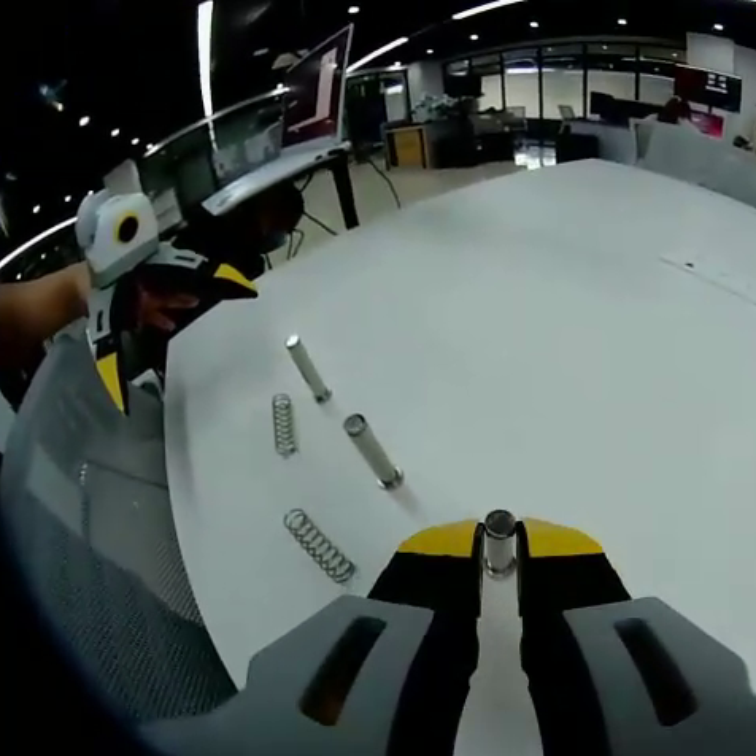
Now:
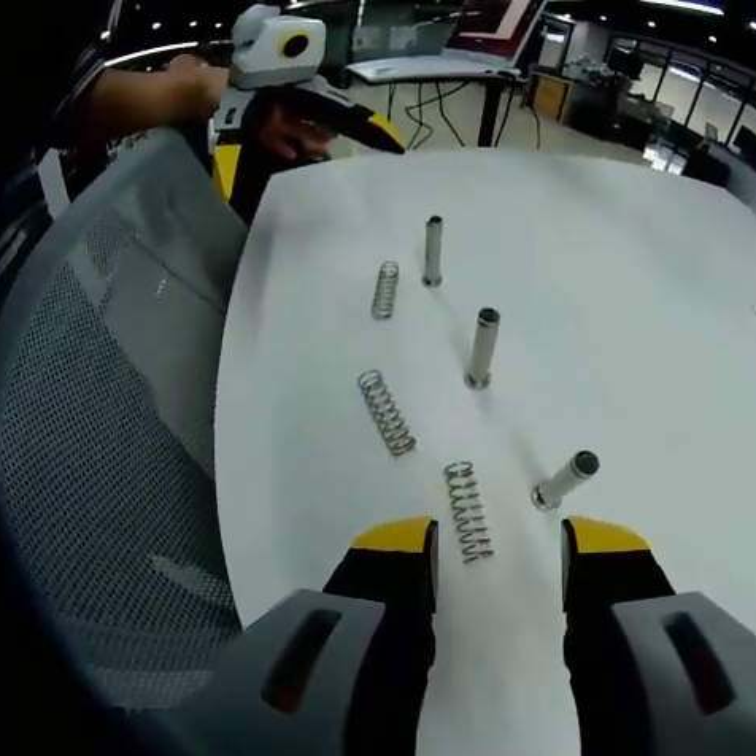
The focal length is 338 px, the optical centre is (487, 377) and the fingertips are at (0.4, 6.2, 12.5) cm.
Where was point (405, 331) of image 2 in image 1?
[313, 456]
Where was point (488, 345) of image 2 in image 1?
[374, 449]
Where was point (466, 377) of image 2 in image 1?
[380, 481]
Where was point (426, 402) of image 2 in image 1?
[353, 521]
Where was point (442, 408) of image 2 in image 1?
[368, 521]
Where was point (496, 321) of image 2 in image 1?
[365, 426]
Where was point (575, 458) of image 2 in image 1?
[487, 521]
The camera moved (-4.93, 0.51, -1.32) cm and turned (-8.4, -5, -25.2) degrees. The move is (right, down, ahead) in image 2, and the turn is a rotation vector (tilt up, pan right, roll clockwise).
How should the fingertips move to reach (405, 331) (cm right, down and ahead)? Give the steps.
Same point in image 1: (313, 456)
Lens distortion: too large to triangulate
Depth by eye ≈ 22.9 cm
Right of the camera ≈ -5.7 cm
Down from the camera ≈ -3.2 cm
From the fingertips = (right, down, depth) - fingertips = (-5.7, -3.2, 22.9) - (0.4, 6.2, 12.5) = (-6.1, -9.4, 10.4) cm
Between the fingers? no
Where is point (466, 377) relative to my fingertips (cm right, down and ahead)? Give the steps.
Same point in image 1: (380, 481)
Lens distortion: too large to triangulate
Depth by eye ≈ 21.4 cm
Right of the camera = (x - centre x) * depth / focal length = (466 - 487) * 21.4 / 338 = -1.3 cm
Down from the camera = (y - centre y) * depth / focal length = (377 - 377) * 21.4 / 338 = 0.0 cm
From the fingertips = (right, down, depth) - fingertips = (-1.3, 0.0, 21.4) - (0.4, 6.2, 12.5) = (-1.7, -6.2, 8.9) cm
Between the fingers? no
